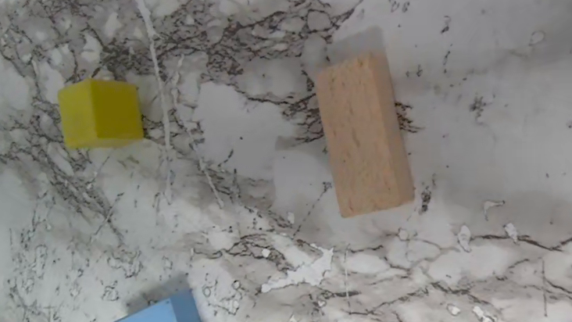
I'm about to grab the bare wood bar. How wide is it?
Just about 3.1 cm.
